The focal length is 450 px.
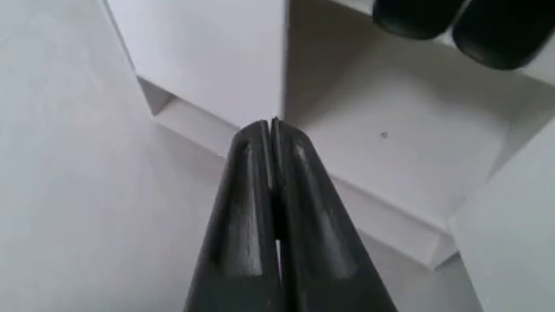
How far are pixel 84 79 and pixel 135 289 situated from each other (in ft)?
1.501

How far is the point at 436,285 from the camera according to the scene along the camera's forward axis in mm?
710

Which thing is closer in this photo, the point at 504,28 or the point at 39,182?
the point at 504,28

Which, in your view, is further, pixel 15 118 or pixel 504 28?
pixel 15 118

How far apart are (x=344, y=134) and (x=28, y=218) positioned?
560 mm

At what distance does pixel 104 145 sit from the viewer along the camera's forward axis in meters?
0.824

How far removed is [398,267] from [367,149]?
204 mm

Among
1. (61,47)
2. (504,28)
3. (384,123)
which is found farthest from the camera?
(61,47)

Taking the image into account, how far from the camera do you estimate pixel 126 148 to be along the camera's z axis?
819 millimetres

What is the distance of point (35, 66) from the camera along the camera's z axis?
36.16 inches

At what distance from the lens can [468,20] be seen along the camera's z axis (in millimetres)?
422

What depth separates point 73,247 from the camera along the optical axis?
0.730 metres

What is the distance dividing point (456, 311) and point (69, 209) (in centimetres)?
65.1

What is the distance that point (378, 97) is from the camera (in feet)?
2.290

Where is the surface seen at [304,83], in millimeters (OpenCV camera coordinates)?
(40, -115, 717)

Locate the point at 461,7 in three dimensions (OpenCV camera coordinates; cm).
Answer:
(17.2, -14.1, 44.1)

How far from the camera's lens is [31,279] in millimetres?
708

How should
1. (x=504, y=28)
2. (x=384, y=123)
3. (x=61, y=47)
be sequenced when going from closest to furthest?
(x=504, y=28) → (x=384, y=123) → (x=61, y=47)

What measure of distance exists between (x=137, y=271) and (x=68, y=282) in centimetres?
11.6

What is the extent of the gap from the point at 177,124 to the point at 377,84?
1.162ft

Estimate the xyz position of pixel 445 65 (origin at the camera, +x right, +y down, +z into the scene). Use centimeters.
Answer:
(25.7, -14.1, 72.1)

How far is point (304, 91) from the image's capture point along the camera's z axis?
0.710 meters
